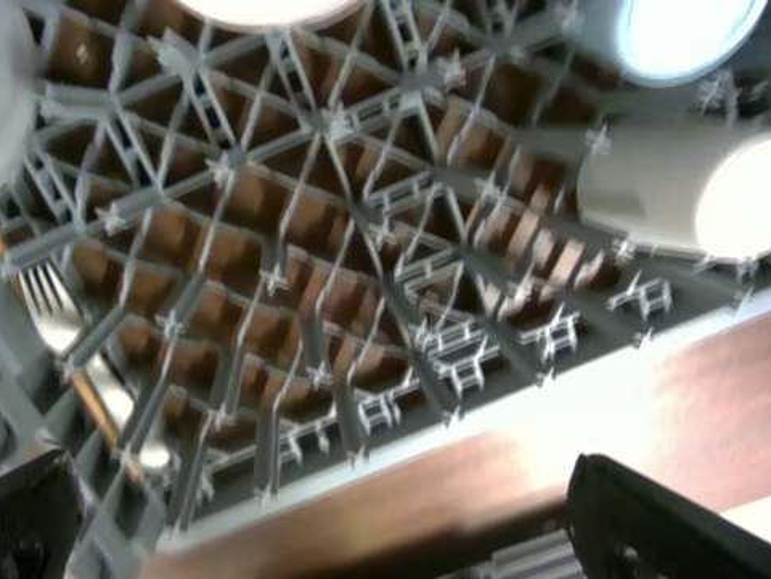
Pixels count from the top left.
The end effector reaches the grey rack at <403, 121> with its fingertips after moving 1.7 in right, 1.3 in up and 9.6 in forward.
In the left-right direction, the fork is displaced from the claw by 5.8 in left.
